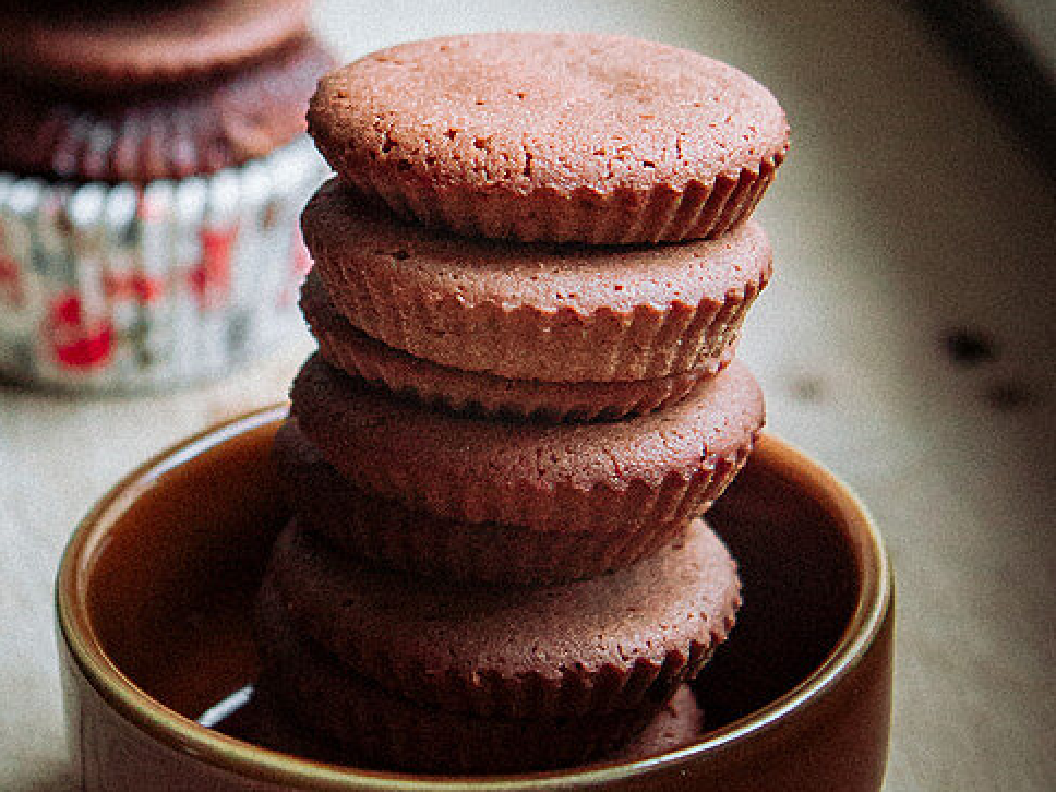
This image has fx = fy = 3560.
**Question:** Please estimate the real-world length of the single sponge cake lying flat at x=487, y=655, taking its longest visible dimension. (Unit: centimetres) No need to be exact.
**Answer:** About 7 cm, I think.

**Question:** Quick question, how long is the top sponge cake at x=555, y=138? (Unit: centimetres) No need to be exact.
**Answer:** About 7 cm.

